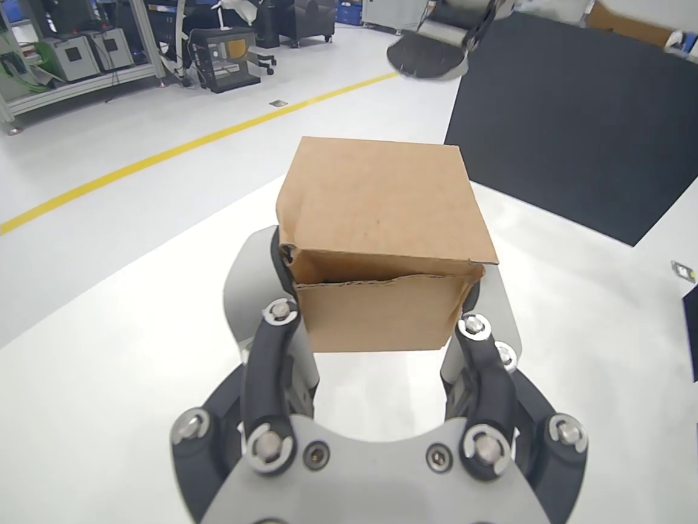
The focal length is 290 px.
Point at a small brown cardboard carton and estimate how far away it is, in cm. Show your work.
Pixel: (385, 243)
Endpoints: (280, 245), (491, 241)
Span in pixels = sqrt((491 - 280)^2 + (245 - 241)^2) = 211 px
True span: about 7.5 cm
Distance = focal length * true span / span in pixels = 290 * 7.5 / 211 = 10.3 cm
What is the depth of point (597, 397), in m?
0.26
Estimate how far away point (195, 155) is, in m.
1.70
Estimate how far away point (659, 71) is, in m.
0.65
